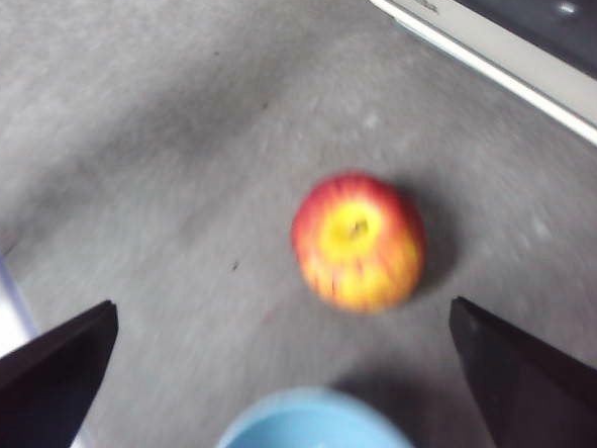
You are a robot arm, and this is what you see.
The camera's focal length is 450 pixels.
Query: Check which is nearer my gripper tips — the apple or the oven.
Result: The apple
